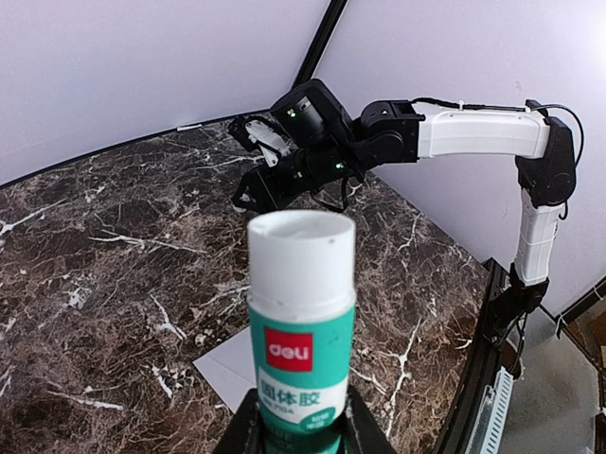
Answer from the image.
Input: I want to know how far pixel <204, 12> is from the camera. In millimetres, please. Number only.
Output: 496
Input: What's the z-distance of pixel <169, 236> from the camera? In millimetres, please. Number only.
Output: 439
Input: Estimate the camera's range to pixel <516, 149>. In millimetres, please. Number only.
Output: 333
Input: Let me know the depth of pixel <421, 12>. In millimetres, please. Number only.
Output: 626
